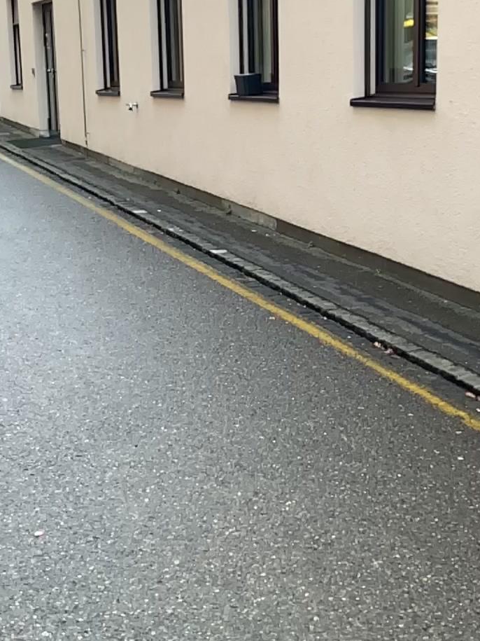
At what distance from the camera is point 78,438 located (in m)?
4.51

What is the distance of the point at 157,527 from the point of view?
12.2 ft

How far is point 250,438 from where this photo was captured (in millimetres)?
4587

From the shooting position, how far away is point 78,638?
3023 mm

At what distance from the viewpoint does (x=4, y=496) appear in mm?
3935

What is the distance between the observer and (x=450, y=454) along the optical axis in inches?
176

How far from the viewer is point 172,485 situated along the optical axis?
407 cm

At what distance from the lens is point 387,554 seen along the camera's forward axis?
140 inches
